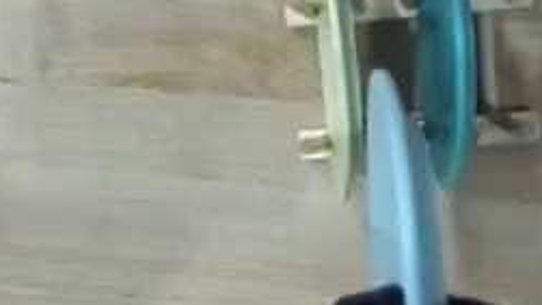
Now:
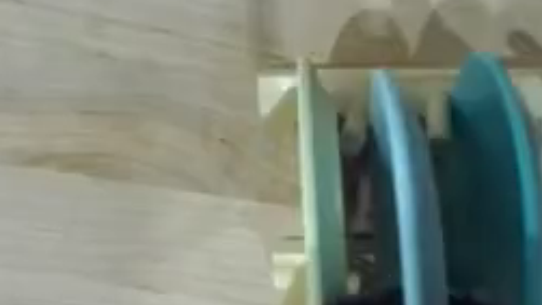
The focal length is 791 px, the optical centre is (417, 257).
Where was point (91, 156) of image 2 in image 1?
[164, 75]
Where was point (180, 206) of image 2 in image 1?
[227, 109]
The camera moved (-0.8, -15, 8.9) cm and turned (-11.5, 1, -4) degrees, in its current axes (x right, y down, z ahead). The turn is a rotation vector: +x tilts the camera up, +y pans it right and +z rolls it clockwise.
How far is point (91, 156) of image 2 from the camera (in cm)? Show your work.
Match in image 1: (164, 75)
Lens distortion: small
Without the rotation = (164, 75) rotated by (11.5, -1, 4) degrees = (150, -124)
Parallax in y = -124 - 156 = -280 px
Pixels from centre = -124 - 257 = -381 px
Depth = (focal length × move down - pixels from centre × move ahead) / parallax = (791 × (-15) - (-381) × 8.9) / (-280) = (-11865 - (-3390.9)) / (-280) = -8474.1 / (-280) = 30.3 cm
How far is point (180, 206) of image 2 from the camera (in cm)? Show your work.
Match in image 1: (227, 109)
Lens distortion: small
Without the rotation = (227, 109) rotated by (11.5, -1, 4) degrees = (217, -80)
Parallax in y = -80 - 206 = -286 px
Pixels from centre = -80 - 257 = -337 px
Depth = (focal length × move down - pixels from centre × move ahead) / parallax = (791 × (-15) - (-337) × 8.9) / (-286) = (-11865 - (-2999.3)) / (-286) = -8865.7 / (-286) = 31.0 cm
